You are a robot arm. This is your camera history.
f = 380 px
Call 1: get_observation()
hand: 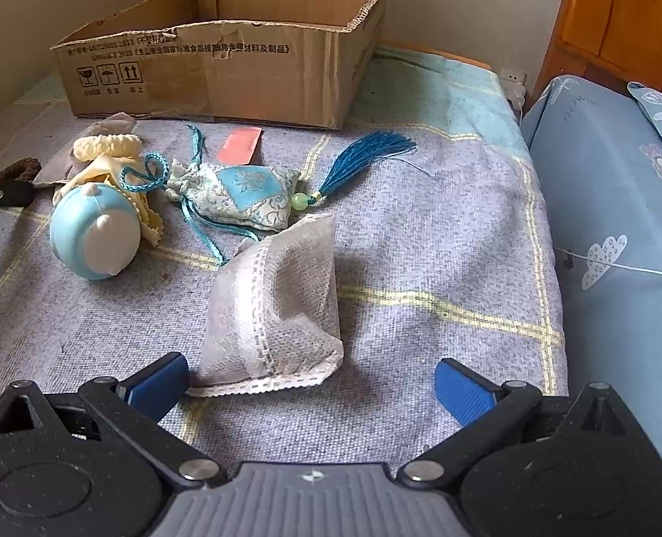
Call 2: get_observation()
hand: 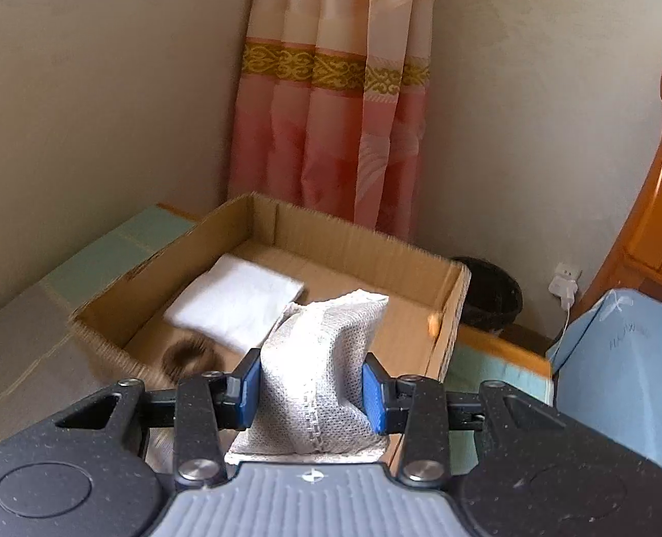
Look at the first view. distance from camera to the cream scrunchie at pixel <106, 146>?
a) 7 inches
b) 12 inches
a
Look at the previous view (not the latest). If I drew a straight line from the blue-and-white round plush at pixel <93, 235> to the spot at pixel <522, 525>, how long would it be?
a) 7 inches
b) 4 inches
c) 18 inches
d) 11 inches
a
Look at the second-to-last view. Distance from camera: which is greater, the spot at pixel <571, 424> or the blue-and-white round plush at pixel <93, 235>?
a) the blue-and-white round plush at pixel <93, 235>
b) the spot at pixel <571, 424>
a
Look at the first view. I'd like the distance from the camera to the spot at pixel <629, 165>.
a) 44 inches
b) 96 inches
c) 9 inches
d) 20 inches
d
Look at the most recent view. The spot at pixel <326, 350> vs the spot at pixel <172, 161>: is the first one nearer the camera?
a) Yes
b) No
a
